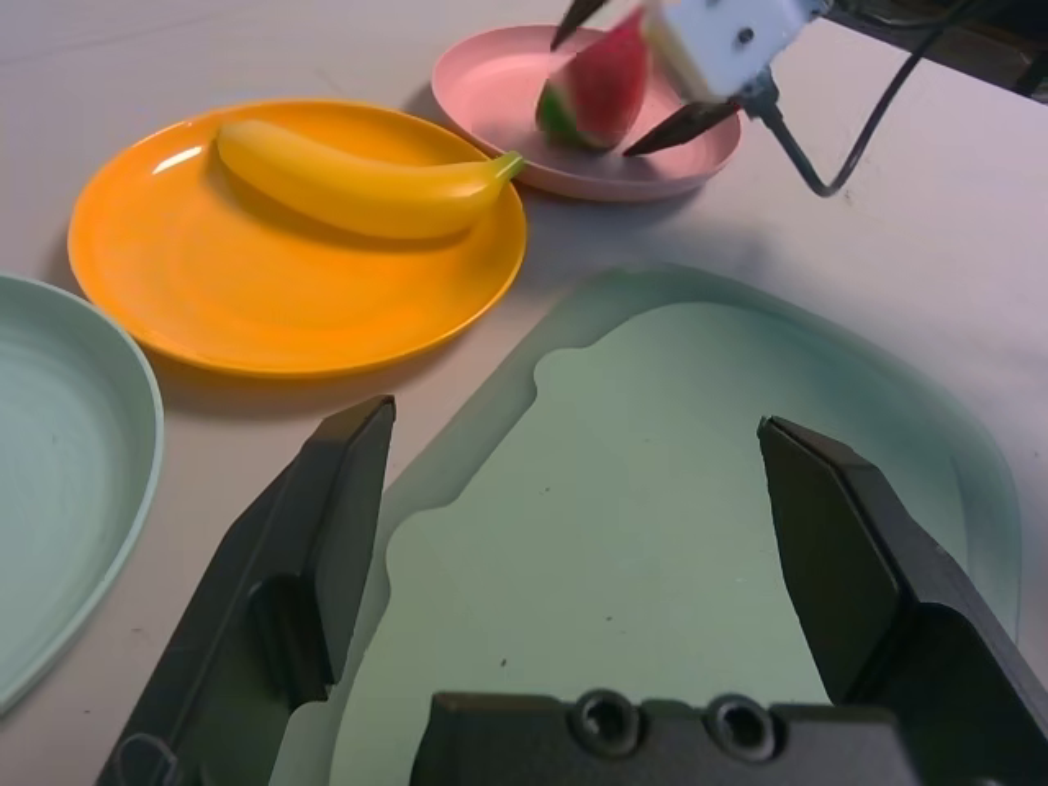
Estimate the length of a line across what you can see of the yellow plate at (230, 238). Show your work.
True span ≈ 19.4 cm
Opposite edges: (69, 238), (524, 238)
Span in pixels = 524 - 69 = 455 px
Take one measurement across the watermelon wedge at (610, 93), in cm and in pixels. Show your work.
True span ≈ 4.8 cm
Opposite edges: (577, 54), (634, 122)
Span in pixels = √((634 - 577)² + (122 - 54)²) = 89 px
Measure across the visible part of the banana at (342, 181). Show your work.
True span ≈ 13.4 cm
Opposite edges: (228, 167), (494, 201)
Span in pixels = √((494 - 228)² + (201 - 167)²) = 268 px
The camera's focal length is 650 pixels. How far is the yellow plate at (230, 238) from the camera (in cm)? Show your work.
Depth = focal length · true span / span in pixels = 650 · 19.4 / 455 = 27.7 cm
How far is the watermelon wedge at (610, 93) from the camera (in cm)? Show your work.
Depth = focal length · true span / span in pixels = 650 · 4.8 / 89 = 35.1 cm
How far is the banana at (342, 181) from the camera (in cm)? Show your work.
Depth = focal length · true span / span in pixels = 650 · 13.4 / 268 = 32.5 cm
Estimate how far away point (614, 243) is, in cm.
34.3
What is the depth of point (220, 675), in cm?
6.8
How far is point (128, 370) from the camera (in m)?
0.23
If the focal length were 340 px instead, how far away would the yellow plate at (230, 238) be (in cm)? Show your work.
Depth = focal length · true span / span in pixels = 340 · 19.4 / 455 = 14.5 cm
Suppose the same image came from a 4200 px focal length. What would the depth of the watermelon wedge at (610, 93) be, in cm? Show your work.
Depth = focal length · true span / span in pixels = 4200 · 4.8 / 89 = 226.5 cm
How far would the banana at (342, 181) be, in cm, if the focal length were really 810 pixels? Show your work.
Depth = focal length · true span / span in pixels = 810 · 13.4 / 268 = 40.5 cm
